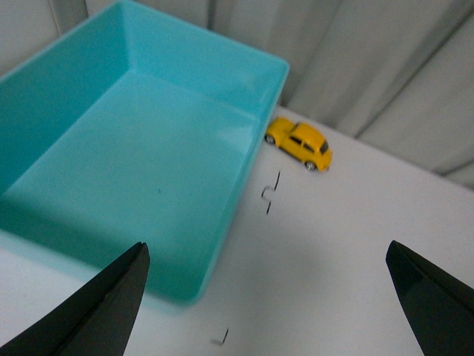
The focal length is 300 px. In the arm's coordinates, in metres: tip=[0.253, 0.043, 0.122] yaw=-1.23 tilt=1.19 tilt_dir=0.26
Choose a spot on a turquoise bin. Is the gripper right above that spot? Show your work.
Turquoise bin: pixel (134, 122)
Spot straight below the gripper: (193, 346)
Error right in the picture ~ -0.106 m
Error up in the picture ~ 0.263 m
Picture right, in the arm's axes = (cos(yaw), sin(yaw)) = (cos(-1.23), sin(-1.23)) = (0.334, -0.942)
Picture up, in the arm's axes = (-sin(yaw), cos(yaw)) = (0.942, 0.334)
Move = error right * picture right + error up * picture up = -0.106 * (0.334, -0.942) + 0.263 * (0.942, 0.334) = (0.212, 0.188) m
Target = tip + move = (0.253, 0.043) + (0.212, 0.188) = (0.465, 0.231) m
Distance to move = sqrt(0.212**2 + 0.188**2) = 0.283 m
Lined up (within 0.02 m)? 0.283 >= 0.02, so no
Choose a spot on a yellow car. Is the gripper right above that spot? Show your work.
Yellow car: pixel (300, 139)
Spot straight below the gripper: (193, 346)
Error right in the picture ~ 0.117 m
Error up in the picture ~ 0.246 m
Picture right, in the arm's axes = (cos(yaw), sin(yaw)) = (cos(-1.23), sin(-1.23)) = (0.334, -0.942)
Picture up, in the arm's axes = (-sin(yaw), cos(yaw)) = (0.942, 0.334)
Move = error right * picture right + error up * picture up = 0.117 * (0.334, -0.942) + 0.246 * (0.942, 0.334) = (0.271, -0.028) m
Target = tip + move = (0.253, 0.043) + (0.271, -0.028) = (0.524, 0.015) m
Distance to move = sqrt(0.271**2 + (-0.028)**2) = 0.272 m
Lined up (within 0.02 m)? 0.272 >= 0.02, so no
